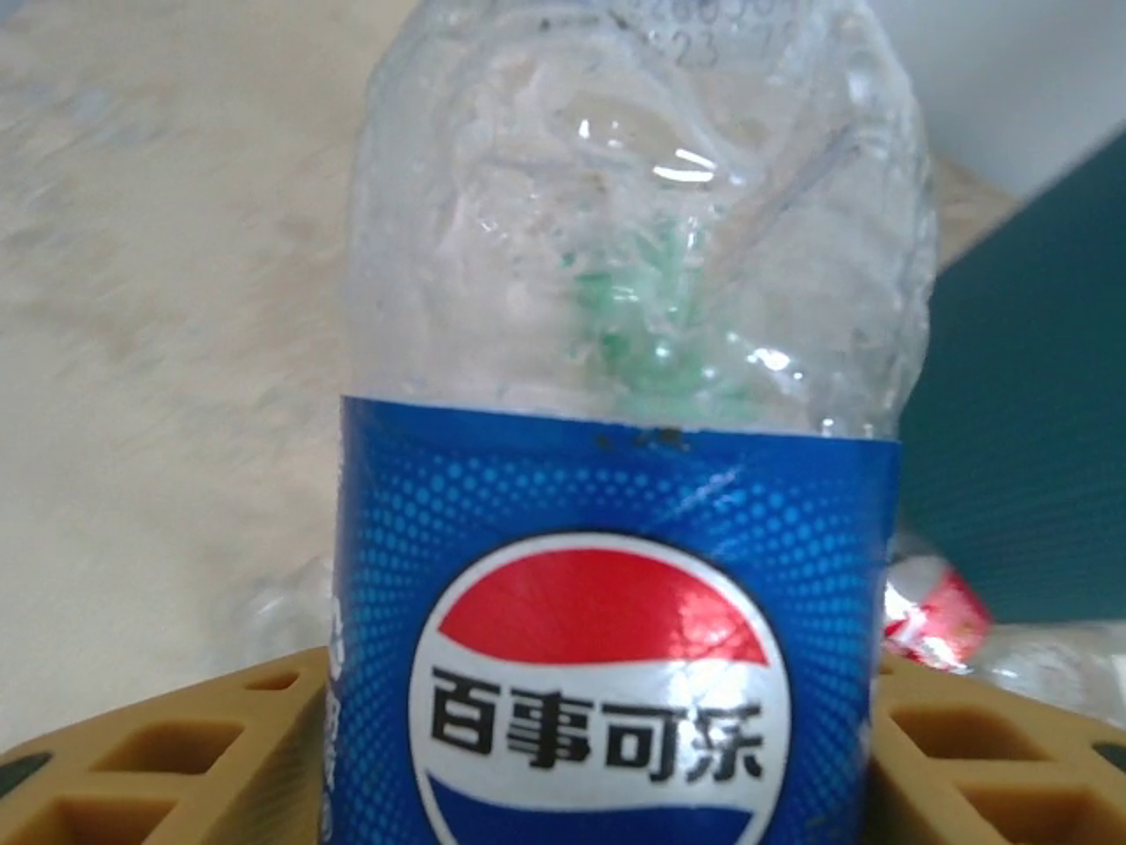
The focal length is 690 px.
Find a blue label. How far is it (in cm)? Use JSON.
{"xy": [604, 629], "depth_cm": 5.2}
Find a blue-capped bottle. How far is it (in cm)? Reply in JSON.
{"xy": [643, 271], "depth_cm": 7.0}
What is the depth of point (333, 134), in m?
0.365
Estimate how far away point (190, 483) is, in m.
0.277
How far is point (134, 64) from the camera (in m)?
0.337
